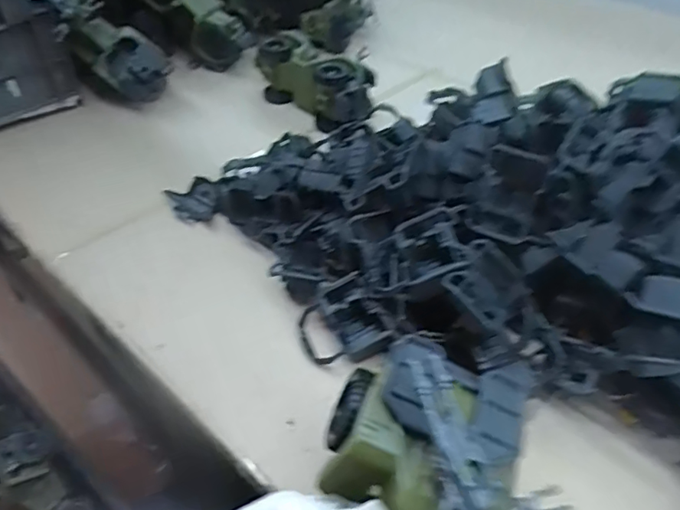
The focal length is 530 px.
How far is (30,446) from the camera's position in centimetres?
70.6

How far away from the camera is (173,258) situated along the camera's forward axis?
54.0cm

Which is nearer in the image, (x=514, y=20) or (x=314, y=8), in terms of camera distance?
(x=314, y=8)

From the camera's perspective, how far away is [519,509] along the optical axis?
0.683ft

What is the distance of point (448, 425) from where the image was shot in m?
0.216

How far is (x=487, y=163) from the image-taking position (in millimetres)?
433

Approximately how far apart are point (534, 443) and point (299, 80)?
533 millimetres

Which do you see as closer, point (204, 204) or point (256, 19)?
point (204, 204)

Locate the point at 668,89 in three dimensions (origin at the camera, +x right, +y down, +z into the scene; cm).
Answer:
(27.1, -13.7, 44.3)

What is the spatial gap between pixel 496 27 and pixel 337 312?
1.170m

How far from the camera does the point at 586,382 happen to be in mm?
387

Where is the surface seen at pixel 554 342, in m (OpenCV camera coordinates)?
(0.157, 0.064, 0.390)

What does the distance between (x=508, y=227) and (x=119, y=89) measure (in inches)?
21.41

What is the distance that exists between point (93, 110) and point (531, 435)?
0.682 m

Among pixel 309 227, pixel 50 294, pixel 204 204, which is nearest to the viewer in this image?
pixel 309 227

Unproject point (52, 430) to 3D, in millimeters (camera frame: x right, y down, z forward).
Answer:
(-397, 242, 738)

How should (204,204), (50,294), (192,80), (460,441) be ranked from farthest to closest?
(50,294) → (192,80) → (204,204) → (460,441)

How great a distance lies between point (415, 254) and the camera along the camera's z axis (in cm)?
41.2

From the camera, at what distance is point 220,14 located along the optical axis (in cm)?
82.5

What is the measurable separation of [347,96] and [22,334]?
3.923 ft

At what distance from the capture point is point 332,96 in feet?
2.217

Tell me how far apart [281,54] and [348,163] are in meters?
0.287
